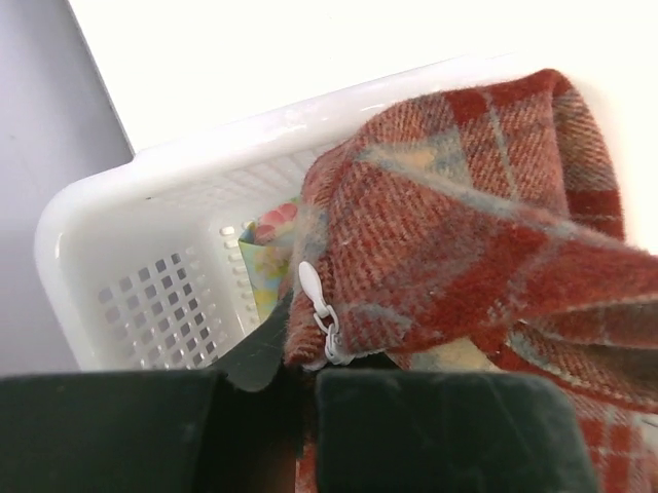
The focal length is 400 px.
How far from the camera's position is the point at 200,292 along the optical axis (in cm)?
26.8

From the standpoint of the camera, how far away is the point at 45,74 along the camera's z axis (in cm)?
25.4

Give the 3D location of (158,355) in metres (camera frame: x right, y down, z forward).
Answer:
(-0.097, 0.058, 0.224)

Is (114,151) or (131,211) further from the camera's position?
(114,151)

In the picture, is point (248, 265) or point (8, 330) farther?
point (248, 265)

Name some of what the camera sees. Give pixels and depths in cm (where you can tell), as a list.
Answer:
- pastel flowered skirt (269, 244): 26.7 cm
- white mesh basket (144, 277)
- red-and-cream plaid skirt (452, 247)

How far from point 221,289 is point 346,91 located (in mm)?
170

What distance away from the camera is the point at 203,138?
0.548ft

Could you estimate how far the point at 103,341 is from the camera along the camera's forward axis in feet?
0.626

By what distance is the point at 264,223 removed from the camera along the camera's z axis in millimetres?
265

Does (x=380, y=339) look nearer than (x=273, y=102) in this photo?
Yes

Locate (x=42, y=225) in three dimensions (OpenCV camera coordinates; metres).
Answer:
(-0.126, -0.012, 0.174)

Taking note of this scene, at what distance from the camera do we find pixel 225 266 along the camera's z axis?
0.276m

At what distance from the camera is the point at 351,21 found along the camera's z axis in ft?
0.783

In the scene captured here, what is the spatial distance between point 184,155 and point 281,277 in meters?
0.113

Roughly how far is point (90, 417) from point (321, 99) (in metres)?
0.150

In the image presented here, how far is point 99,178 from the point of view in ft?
0.564

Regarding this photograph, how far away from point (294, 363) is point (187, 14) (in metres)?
0.245
